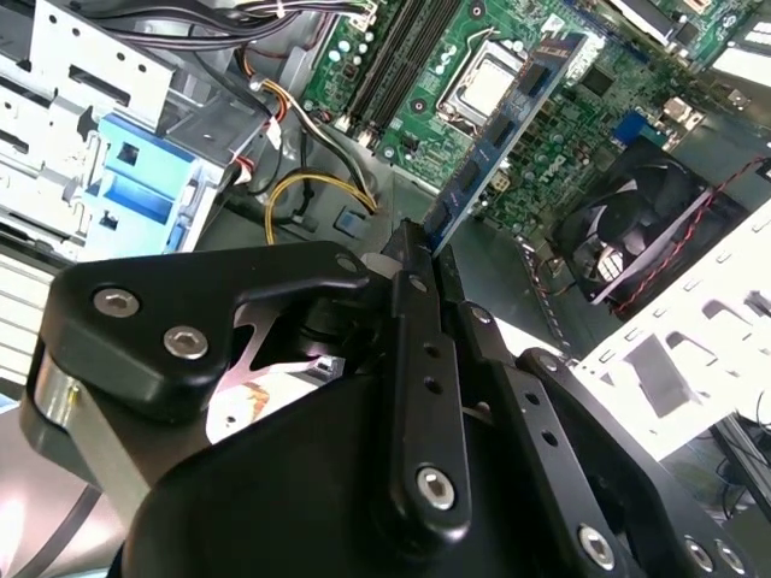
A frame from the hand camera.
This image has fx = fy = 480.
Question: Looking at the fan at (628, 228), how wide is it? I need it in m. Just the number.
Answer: 0.092

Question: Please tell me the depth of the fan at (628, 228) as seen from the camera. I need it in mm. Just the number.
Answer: 299

